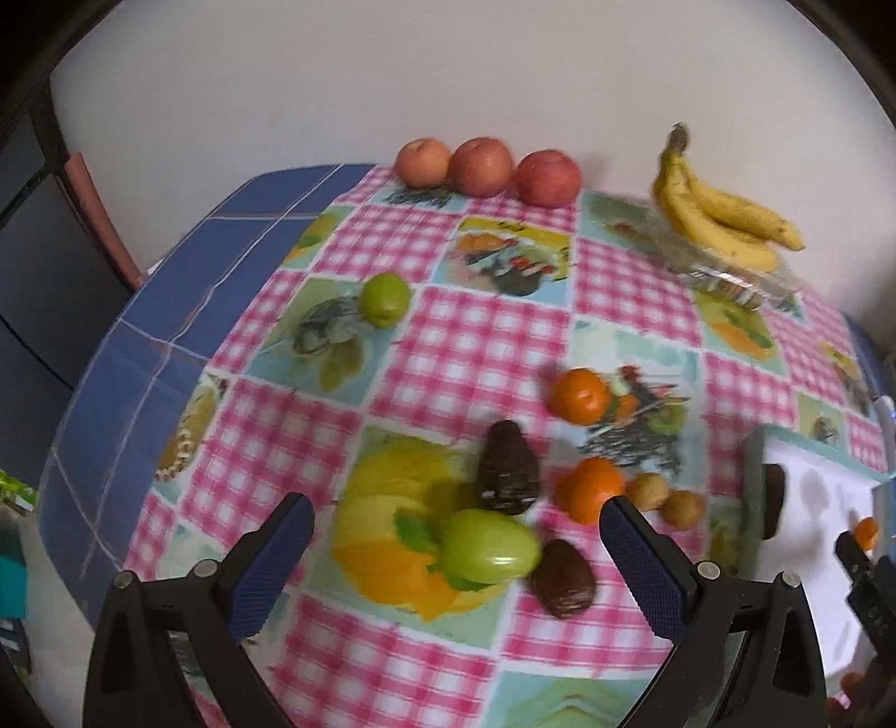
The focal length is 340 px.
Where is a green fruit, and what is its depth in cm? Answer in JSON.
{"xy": [486, 547], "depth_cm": 15.5}
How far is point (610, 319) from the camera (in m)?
0.259
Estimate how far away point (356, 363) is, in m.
0.252
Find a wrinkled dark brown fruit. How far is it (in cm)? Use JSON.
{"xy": [508, 484], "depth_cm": 17.5}
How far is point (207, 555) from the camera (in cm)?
17.8
